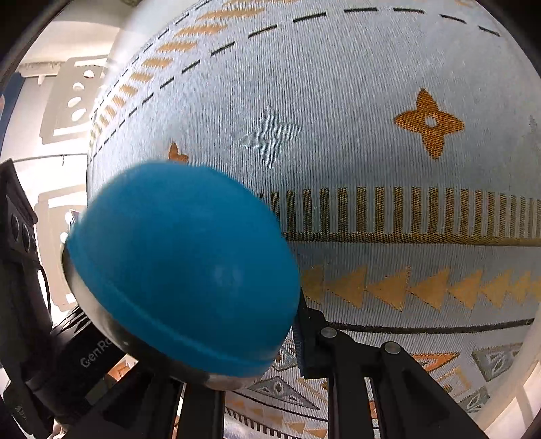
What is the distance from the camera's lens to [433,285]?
8.8 centimetres

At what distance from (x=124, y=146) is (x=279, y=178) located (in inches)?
9.46

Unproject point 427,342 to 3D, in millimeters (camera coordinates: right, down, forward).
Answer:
(99, 68, 90)

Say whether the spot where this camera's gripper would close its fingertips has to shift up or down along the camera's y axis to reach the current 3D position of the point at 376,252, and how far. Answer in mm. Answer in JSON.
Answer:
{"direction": "up", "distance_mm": 27}

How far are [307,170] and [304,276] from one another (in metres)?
0.063

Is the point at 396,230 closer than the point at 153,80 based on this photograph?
Yes

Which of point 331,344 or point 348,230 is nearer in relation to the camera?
point 331,344

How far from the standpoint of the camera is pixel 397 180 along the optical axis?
3.60 inches

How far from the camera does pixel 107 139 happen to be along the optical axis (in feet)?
0.819

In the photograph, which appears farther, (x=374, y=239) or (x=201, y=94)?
(x=201, y=94)

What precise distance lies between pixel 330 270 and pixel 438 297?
0.070 meters

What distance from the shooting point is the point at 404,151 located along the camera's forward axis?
0.087 m

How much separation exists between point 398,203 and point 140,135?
0.856 ft

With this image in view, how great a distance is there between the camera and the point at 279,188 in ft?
0.408

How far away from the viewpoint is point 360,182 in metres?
0.102

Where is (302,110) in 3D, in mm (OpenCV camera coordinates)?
(19, -74, 109)

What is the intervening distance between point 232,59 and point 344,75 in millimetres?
93

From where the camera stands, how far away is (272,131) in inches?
4.72

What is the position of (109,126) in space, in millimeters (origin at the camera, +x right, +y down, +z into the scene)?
(-283, -188, 246)

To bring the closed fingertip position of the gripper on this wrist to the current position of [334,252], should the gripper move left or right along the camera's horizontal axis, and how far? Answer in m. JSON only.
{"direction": "right", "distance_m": 0.035}

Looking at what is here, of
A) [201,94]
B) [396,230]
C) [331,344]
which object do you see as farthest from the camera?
[201,94]

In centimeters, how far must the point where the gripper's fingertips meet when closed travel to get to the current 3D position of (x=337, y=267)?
4.3

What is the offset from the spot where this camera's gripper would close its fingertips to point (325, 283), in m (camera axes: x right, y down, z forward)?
(0.032, -0.007, -0.009)

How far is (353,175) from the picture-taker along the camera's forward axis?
103mm

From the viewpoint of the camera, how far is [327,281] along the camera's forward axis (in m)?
0.119

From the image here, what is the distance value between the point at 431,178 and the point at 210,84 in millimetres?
172

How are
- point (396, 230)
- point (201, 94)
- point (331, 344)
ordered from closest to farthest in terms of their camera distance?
point (331, 344)
point (396, 230)
point (201, 94)
